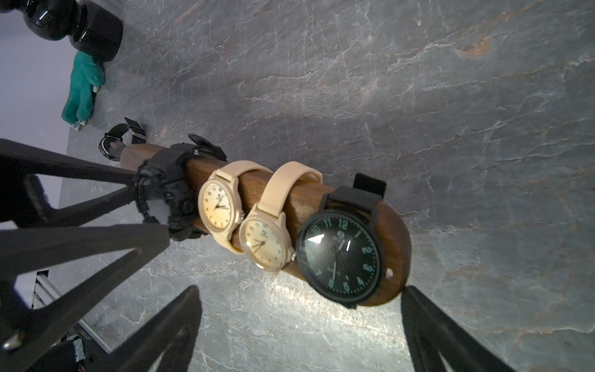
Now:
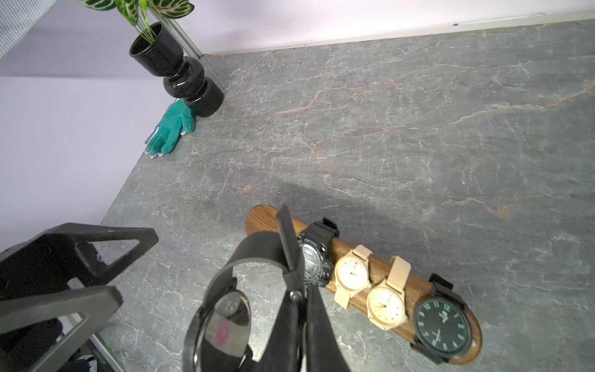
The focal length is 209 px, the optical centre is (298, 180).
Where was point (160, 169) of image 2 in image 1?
[87, 139]
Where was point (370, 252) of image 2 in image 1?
[251, 168]
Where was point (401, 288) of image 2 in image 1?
[277, 211]
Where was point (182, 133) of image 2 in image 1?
[94, 89]
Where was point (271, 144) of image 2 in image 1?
[177, 67]
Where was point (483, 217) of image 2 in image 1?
[449, 68]
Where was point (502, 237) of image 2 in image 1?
[479, 92]
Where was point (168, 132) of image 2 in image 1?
[78, 93]
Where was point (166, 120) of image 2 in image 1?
[74, 78]
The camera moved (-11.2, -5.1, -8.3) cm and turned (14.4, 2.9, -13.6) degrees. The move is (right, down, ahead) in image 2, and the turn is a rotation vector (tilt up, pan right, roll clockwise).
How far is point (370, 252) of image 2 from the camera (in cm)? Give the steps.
In image 1: (251, 168)
Lens distortion: small
With the camera's turn undone = (251, 168) rotated by (-14.4, -2.9, 13.6) degrees = (237, 208)
Parallax in x = 237 - 370 = -133 px
Pixels from centre = 237 - 298 = -61 px
Depth = (focal length * move right - pixels from centre * move ahead) / parallax = (209 * (-11.2) - (-61) * (-8.3)) / (-133) = (-2340.8 - 506.3) / (-133) = -2847.1 / (-133) = 21.4 cm
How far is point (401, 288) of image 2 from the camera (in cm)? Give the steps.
In image 1: (277, 211)
Lens distortion: small, but non-square pixels can throw off triangulation
Depth ~ 18.3 cm
